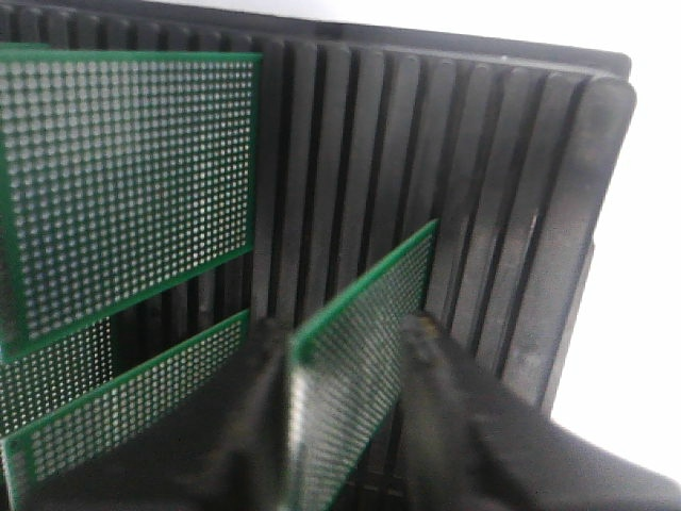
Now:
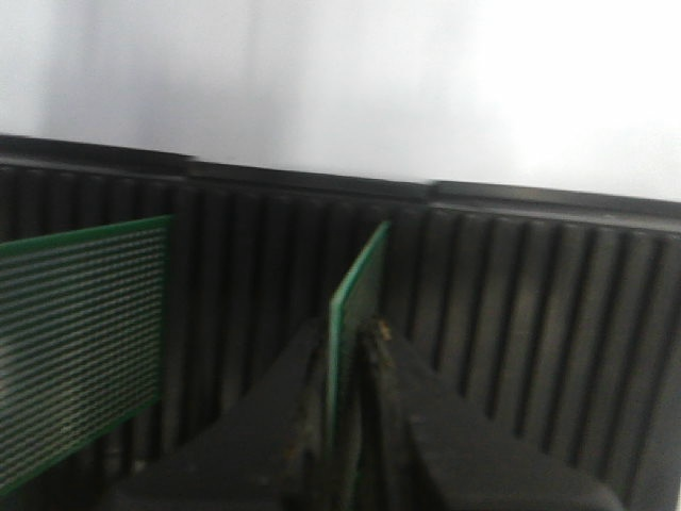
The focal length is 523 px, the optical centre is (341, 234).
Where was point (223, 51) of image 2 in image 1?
out of view
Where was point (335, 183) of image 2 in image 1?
[217, 21]
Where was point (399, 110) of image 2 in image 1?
out of view
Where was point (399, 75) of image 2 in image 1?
out of view
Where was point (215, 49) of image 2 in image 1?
out of view
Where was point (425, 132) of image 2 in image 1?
out of view
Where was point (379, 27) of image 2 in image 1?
out of view
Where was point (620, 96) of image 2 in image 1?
out of view
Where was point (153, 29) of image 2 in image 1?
out of view
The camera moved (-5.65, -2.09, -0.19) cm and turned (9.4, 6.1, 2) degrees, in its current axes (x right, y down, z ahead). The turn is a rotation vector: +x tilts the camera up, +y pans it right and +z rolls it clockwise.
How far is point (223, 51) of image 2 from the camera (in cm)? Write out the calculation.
Match in image 1: out of view, so can't triangulate
Depth ~ 17.6 cm
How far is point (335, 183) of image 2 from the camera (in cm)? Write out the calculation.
Match in image 1: (217, 21)
Lens distortion: small
Corrected for the turn = (217, 21) rotated by (-9.4, -6.1, -2) degrees = (159, 116)
Disparity in x = 159 - 335 = -176 px
Pixels from centre = 159 - 341 = -182 px
Depth = (focal length * move right - pixels from centre * move ahead) / disparity = (523 * (-5.65) - (-182) * (-0.19)) / (-176) = (-2954.95 - 34.58) / (-176) = -2989.53 / (-176) = 17.0 cm
